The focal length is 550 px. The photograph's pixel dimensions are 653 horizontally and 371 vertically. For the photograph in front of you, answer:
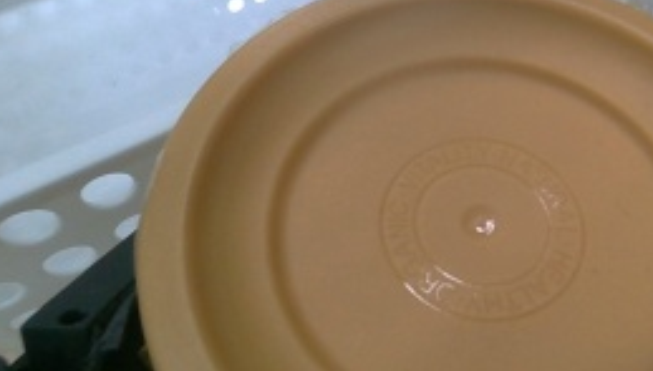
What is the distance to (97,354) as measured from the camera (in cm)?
6.6

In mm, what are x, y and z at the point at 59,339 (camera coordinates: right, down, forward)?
(-30, 18, 66)

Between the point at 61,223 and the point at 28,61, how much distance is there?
131 millimetres

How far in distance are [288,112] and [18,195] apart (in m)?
0.04

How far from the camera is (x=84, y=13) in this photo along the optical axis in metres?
0.22

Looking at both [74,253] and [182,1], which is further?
[182,1]

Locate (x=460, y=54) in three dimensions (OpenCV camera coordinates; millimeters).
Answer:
(20, -20, 80)

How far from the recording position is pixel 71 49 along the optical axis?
0.21 metres

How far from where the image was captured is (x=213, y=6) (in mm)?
220

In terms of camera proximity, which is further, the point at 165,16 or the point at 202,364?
the point at 165,16

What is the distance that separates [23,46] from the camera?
21.4 cm

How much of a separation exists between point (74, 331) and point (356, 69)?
4.9 cm

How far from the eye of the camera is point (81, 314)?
6.9 centimetres

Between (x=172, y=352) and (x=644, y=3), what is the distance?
0.17 meters

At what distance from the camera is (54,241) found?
0.11 meters

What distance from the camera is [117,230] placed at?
0.348 feet

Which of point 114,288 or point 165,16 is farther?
point 165,16
